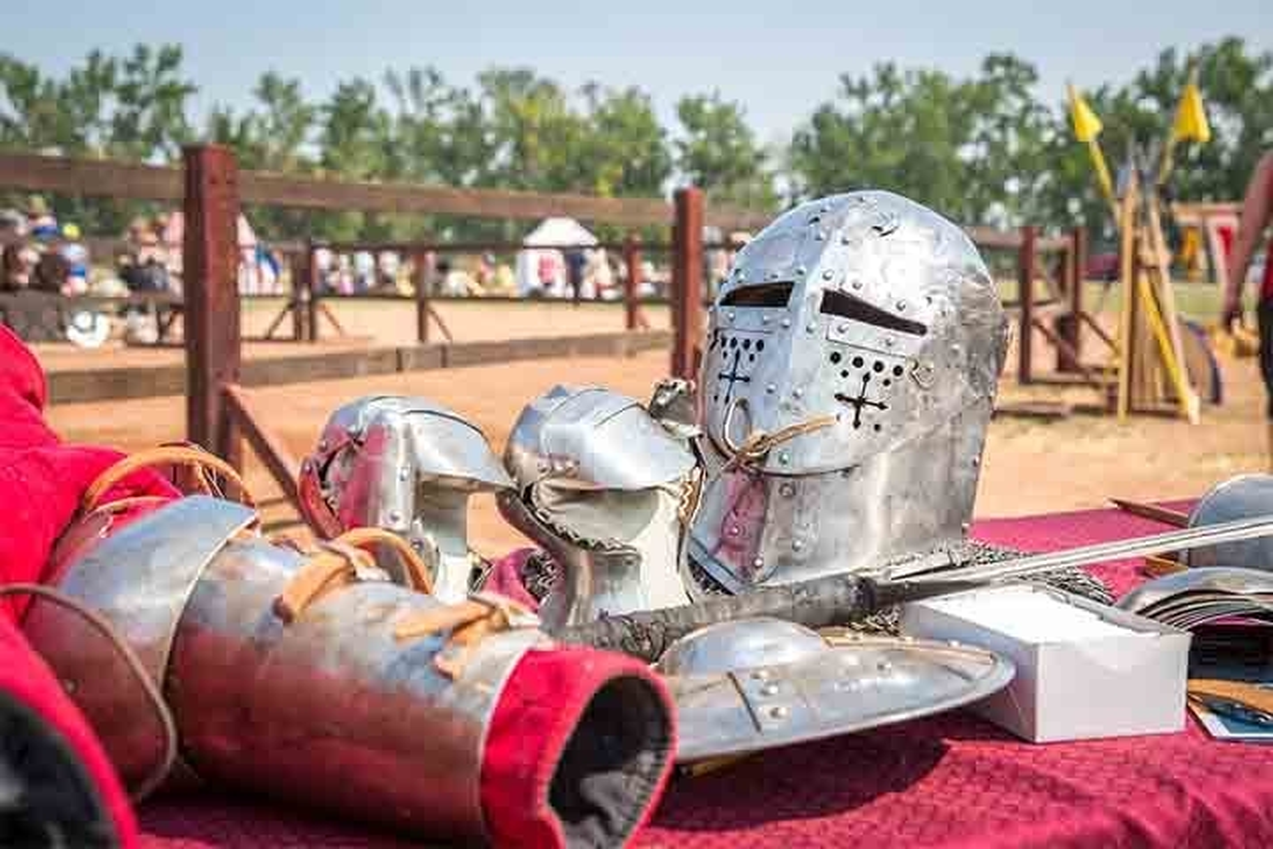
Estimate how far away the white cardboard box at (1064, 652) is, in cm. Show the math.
Edges: (906, 632), (1189, 634)
Real span: about 31.2 cm
Span in the image = sqrt((1189 - 906)^2 + (634 - 632)^2) = 283 px
Focal length: about 1380 px
Distance from the camera = focal length * real span / span in the image = 1380 * 31.2 / 283 = 152.1 cm
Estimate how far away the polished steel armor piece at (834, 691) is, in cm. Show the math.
Edges: (677, 733), (1014, 666)
Real span: about 33.1 cm
Span in the image = sqrt((1014 - 677)^2 + (733 - 666)^2) = 344 px
Distance from the camera = focal length * real span / span in the image = 1380 * 33.1 / 344 = 132.8 cm
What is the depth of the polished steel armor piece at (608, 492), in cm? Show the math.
Edges: (568, 385), (568, 626)
Real span: about 32.1 cm
Span in the image = 626 - 385 = 241 px
Distance from the camera = focal length * real span / span in the image = 1380 * 32.1 / 241 = 183.8 cm
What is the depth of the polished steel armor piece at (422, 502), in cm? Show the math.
Edges: (300, 470), (485, 566)
Real span: about 26.9 cm
Span in the image = sqrt((485 - 300)^2 + (566 - 470)^2) = 208 px
Distance from the camera = focal length * real span / span in the image = 1380 * 26.9 / 208 = 178.5 cm
